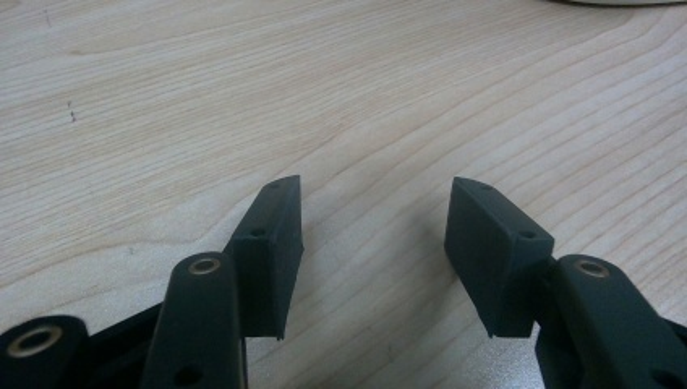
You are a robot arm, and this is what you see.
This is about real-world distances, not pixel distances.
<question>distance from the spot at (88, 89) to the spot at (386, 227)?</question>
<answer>~13.3 cm</answer>
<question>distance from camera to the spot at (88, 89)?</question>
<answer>Somewhere near 14.3 cm.</answer>
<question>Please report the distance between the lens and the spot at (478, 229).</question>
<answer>Looks like 8.0 cm.</answer>
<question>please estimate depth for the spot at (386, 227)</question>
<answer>Maybe 11.4 cm.</answer>
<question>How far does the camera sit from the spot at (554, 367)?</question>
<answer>6.4 cm.</answer>
